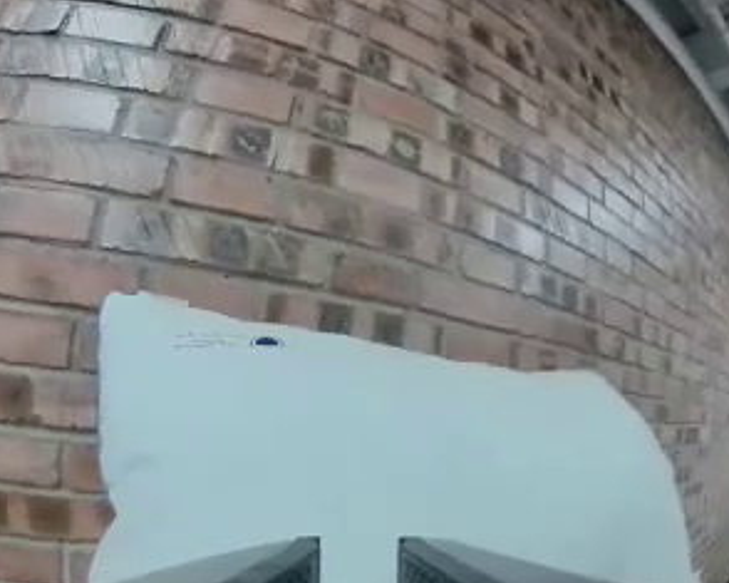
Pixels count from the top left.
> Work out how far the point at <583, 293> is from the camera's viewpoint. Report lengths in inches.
24.7 in
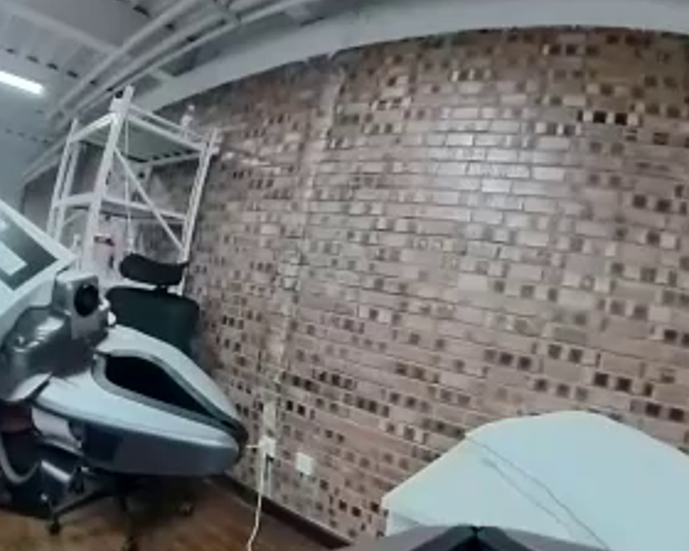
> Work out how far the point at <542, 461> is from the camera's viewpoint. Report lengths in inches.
26.0 in
